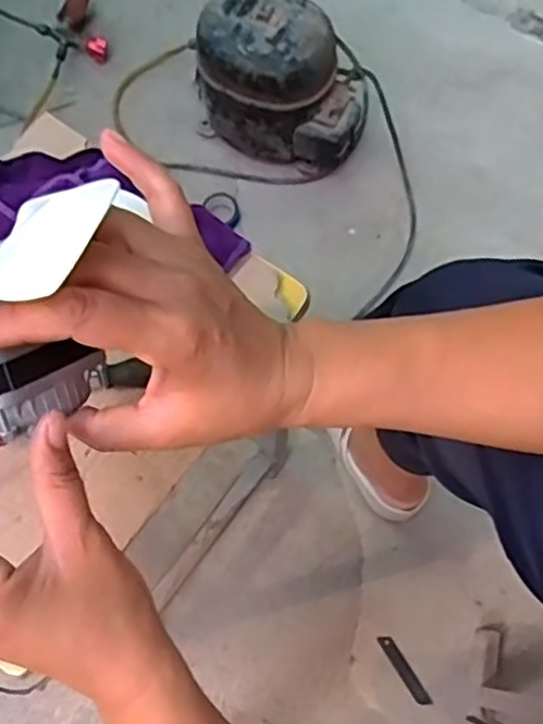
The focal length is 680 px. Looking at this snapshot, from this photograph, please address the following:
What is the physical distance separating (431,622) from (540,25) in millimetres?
908

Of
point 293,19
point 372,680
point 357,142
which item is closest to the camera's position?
point 372,680

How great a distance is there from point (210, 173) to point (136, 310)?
822mm

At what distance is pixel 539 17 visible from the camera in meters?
1.161

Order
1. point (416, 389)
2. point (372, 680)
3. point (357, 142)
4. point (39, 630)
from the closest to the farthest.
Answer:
point (39, 630) < point (416, 389) < point (372, 680) < point (357, 142)

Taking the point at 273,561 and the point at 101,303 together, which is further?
the point at 273,561

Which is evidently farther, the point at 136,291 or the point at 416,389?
the point at 416,389

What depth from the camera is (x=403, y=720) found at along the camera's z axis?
0.771 m

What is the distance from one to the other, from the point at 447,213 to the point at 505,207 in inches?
3.71

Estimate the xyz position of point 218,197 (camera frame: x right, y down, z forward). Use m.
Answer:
(-0.080, -0.227, 1.050)

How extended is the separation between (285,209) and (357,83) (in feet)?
0.597

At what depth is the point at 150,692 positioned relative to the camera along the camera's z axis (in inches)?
10.75

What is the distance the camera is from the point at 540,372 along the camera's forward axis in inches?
13.73

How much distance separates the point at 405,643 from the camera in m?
0.808

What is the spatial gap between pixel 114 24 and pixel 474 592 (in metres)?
1.010

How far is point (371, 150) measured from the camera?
1047 millimetres

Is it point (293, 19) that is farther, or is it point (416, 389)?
point (293, 19)

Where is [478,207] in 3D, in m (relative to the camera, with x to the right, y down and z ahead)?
(0.297, -0.211, 1.056)

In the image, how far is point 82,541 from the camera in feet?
0.917

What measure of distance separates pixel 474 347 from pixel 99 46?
3.178 feet

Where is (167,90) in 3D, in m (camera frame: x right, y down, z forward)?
(-0.159, -0.390, 1.110)

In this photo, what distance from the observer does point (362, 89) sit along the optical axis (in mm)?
1012

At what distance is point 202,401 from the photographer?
313 mm
